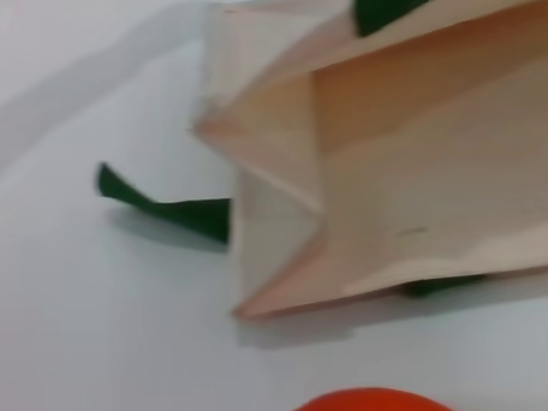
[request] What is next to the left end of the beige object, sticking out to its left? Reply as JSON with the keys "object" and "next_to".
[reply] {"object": "dark green strip", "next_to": "left end of the beige object"}
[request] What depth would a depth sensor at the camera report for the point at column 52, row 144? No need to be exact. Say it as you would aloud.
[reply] Forty-six centimetres
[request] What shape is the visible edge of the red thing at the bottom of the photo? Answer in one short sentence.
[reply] Its visible edge is a smooth, rounded curve.
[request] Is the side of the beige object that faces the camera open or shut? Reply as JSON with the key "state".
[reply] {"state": "open"}
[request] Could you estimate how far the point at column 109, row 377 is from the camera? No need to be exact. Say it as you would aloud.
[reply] Thirty-one centimetres
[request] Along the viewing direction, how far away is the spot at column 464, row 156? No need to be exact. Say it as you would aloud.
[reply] Thirty-six centimetres
